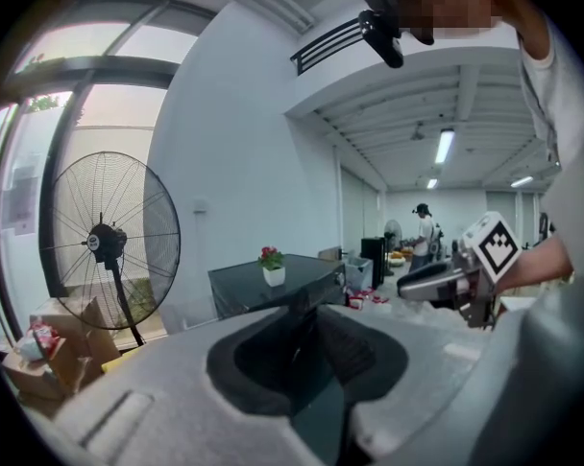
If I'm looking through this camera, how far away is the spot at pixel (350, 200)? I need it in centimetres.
roughly 279.3 cm

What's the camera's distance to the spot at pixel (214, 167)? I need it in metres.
roughly 0.943 m

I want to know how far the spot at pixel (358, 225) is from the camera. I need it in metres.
roughly 3.147 m

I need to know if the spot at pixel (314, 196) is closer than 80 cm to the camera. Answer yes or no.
no

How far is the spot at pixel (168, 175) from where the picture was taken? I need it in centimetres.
roughly 73.7 cm

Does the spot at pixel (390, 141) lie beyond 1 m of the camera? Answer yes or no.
yes

